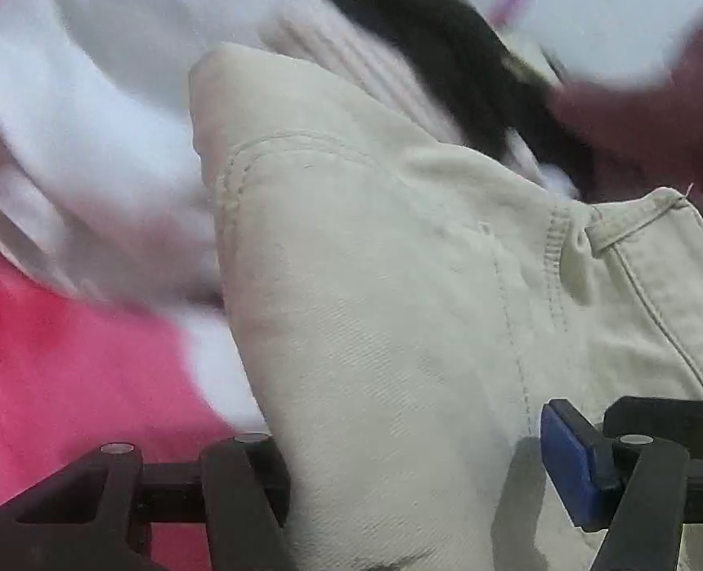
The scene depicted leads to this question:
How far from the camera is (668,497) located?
0.247 ft

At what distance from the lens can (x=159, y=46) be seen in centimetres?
35.2

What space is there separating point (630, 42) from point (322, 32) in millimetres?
1488

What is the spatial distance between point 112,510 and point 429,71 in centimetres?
41.0

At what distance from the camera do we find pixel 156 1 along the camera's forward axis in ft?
1.145

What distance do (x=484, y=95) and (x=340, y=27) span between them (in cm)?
12.8

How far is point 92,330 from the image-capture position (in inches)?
12.32

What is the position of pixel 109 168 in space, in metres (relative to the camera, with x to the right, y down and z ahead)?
(-0.135, -0.062, 0.313)

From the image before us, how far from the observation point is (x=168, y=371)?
317mm

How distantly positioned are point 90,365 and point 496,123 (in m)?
0.346

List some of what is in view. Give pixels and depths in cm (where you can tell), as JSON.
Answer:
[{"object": "striped pink garment", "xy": [354, 58], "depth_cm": 40.3}, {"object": "white garment", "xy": [76, 123], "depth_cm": 33.0}, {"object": "beige trousers", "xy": [411, 303]}, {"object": "black garment", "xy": [444, 58], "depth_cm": 43.6}]

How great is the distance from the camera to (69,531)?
2.81 inches

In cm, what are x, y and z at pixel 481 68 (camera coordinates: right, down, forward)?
(10.1, -17.4, 46.0)

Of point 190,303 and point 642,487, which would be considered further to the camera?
point 190,303

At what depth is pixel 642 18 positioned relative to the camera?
1487mm

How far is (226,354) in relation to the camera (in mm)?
343

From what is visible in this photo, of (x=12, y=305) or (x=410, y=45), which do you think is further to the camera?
(x=410, y=45)

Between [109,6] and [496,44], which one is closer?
[109,6]
